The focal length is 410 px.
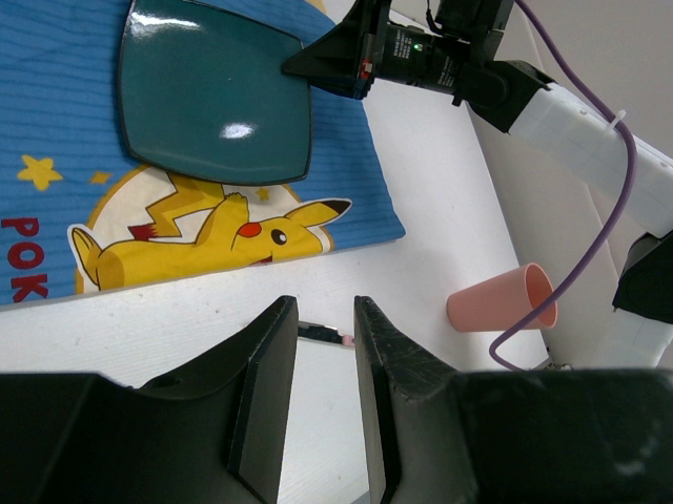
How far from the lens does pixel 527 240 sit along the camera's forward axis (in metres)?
0.854

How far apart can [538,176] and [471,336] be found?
0.399m

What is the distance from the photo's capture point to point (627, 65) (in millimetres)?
703

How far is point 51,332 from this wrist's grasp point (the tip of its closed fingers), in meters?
0.238

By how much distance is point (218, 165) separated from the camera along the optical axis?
393 mm

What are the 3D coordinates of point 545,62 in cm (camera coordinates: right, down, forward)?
(40.2, -38.3, 79.6)

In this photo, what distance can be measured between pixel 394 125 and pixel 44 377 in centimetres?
66.5

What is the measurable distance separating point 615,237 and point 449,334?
15.88 inches

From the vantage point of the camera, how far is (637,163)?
375 mm

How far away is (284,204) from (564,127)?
0.292 m

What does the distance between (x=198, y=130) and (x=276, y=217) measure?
0.372 feet

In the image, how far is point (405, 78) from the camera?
1.432 ft

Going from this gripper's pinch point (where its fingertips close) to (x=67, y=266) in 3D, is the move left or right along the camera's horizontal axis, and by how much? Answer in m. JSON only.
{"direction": "left", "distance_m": 0.190}

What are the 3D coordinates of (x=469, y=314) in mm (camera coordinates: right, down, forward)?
(183, 79, 577)

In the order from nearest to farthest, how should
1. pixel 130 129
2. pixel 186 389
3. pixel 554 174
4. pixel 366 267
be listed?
1. pixel 186 389
2. pixel 130 129
3. pixel 366 267
4. pixel 554 174

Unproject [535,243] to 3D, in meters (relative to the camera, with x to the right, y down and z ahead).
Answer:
(0.404, -0.031, 0.843)

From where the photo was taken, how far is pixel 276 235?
0.424m

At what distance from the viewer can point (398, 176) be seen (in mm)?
617

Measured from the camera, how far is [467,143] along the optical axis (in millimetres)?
810

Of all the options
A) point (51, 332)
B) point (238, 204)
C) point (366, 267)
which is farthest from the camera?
point (366, 267)

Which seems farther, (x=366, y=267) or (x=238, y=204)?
(x=366, y=267)

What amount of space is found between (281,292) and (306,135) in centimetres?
17.6

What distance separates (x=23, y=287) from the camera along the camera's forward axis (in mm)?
273

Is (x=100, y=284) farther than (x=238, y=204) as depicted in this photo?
No

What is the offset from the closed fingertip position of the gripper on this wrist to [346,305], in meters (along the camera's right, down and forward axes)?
(0.014, 0.038, 0.327)

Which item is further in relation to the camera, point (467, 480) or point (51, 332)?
point (51, 332)

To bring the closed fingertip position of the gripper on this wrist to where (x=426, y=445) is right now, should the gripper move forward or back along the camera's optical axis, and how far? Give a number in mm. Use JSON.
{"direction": "back", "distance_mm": 105}
